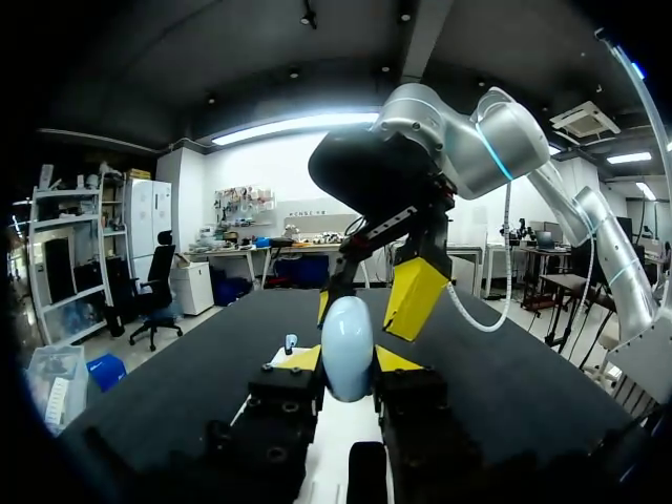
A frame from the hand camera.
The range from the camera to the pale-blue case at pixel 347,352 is 9.6 centimetres.
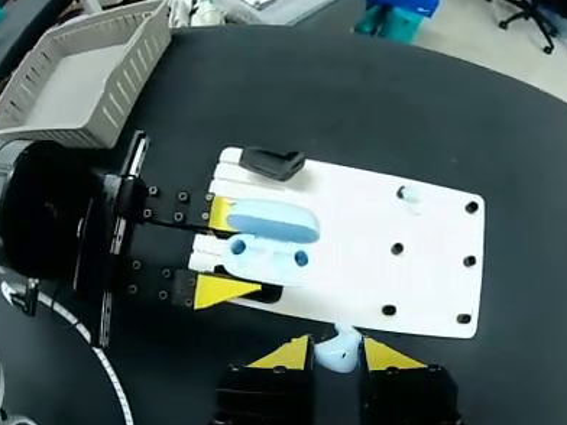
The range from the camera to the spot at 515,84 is 35.0 centimetres.
